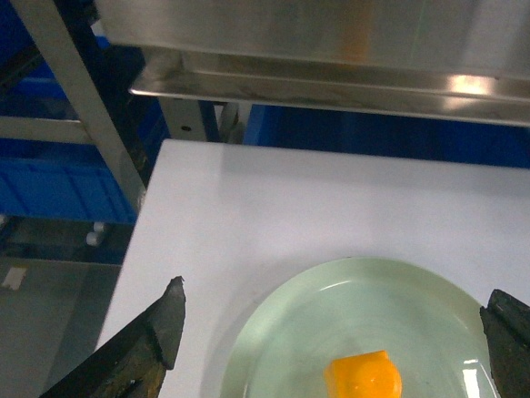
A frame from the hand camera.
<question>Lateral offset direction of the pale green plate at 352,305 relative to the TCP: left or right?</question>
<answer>right</answer>
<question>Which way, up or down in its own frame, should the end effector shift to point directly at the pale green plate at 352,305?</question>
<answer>down</answer>
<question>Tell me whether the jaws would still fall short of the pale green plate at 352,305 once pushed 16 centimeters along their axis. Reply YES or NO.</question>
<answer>NO</answer>
